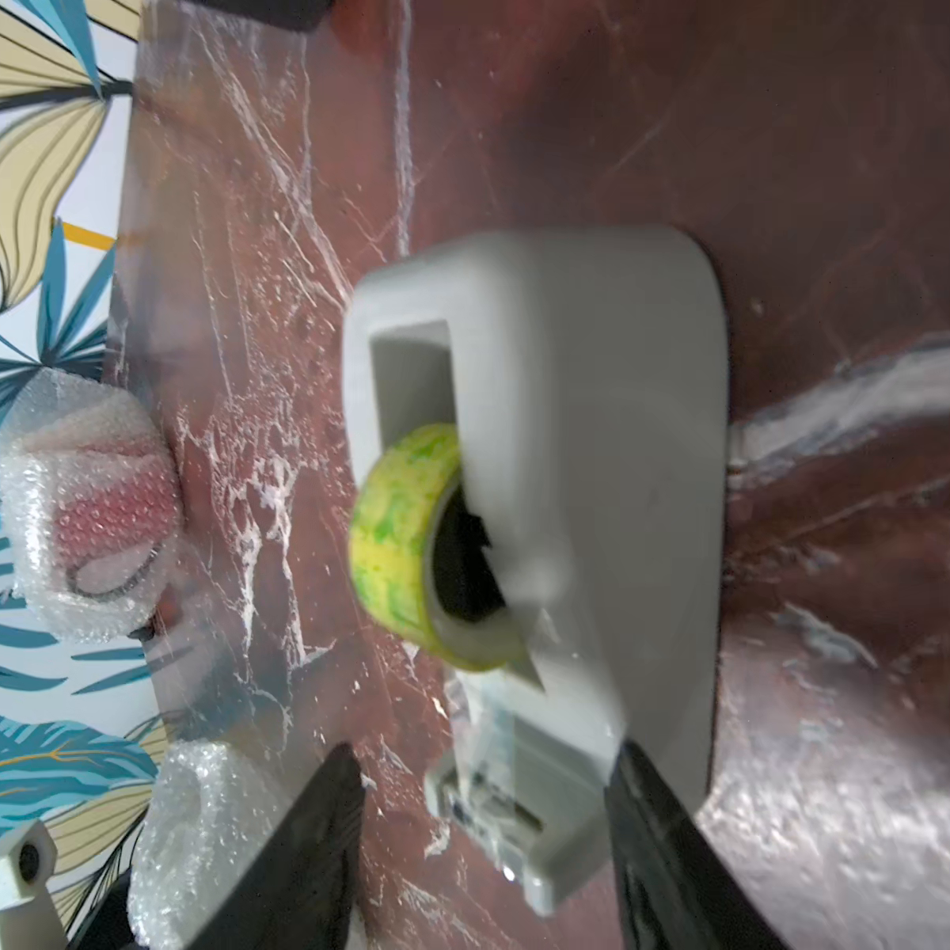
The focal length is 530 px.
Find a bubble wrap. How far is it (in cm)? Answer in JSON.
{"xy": [84, 460], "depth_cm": 35.8}
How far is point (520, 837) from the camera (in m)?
0.102
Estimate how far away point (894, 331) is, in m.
0.080
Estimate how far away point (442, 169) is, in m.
0.144
